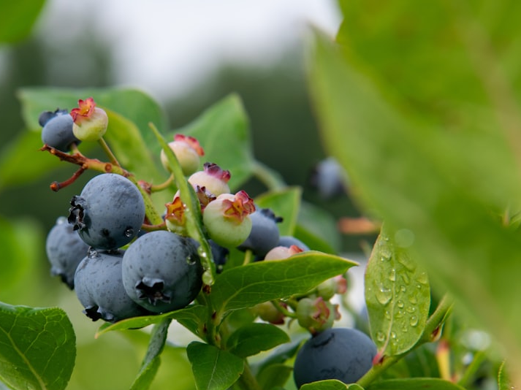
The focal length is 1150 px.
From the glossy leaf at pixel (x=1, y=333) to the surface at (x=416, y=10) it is 4 inches.
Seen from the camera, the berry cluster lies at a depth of 7 inches.
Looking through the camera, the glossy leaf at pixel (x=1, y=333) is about 8 inches away.
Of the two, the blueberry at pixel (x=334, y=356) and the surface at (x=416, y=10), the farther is the blueberry at pixel (x=334, y=356).
